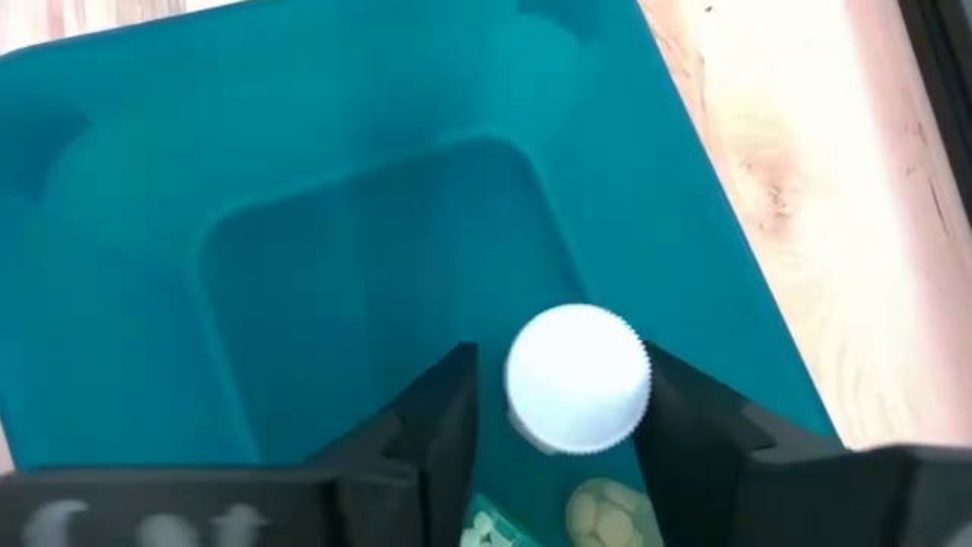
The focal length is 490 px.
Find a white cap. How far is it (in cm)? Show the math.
Position in the image: (585, 342)
Edge pixels: (577, 304), (577, 455)
Apparent span = 455 - 304 = 151 px
True span ≈ 2.7 cm
Depth = focal length × true span / apparent span = 490 × 2.7 / 151 = 8.8 cm
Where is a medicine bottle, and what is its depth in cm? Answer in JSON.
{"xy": [577, 379], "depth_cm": 8.9}
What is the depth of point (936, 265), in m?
0.198
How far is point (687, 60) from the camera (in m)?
0.193
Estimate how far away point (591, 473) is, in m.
0.149
